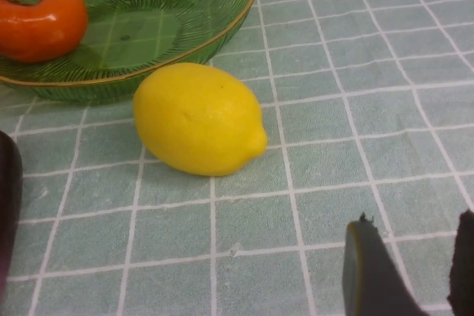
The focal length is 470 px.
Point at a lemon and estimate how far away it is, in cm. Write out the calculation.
Position in the image: (198, 118)
Opposite edges: (137, 132), (260, 107)
Size in pixels = √((260 − 137)² + (132 − 107)²) = 126 px
Physical size ≈ 7.7 cm
Distance from the camera = focal length × physical size ÷ size in pixels = 470 × 7.7 ÷ 126 = 28.7 cm
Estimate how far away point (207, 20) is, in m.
0.446
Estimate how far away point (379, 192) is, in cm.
27.8
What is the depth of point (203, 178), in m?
0.304
